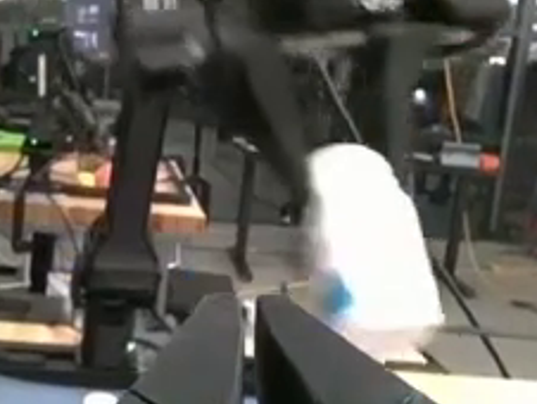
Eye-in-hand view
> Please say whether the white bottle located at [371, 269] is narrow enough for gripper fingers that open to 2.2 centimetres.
No.
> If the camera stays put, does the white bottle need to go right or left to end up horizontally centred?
Left.
